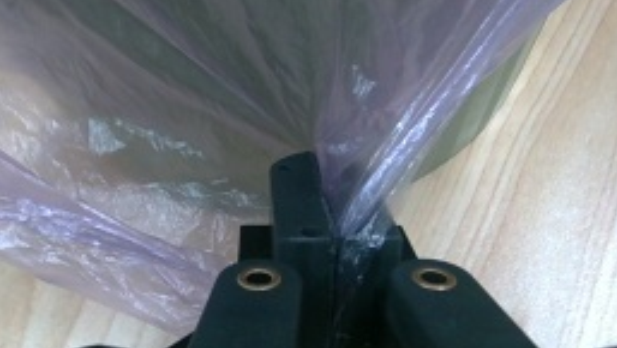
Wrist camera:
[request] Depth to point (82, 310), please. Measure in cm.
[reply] Its depth is about 14.4 cm.
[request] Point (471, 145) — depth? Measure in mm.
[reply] 162 mm.
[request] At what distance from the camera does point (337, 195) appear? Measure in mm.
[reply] Looks like 100 mm.
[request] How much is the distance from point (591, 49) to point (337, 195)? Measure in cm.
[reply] I get 12.7 cm.
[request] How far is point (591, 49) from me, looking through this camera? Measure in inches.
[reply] I'd estimate 7.1 in.
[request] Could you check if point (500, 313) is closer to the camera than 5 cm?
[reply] no
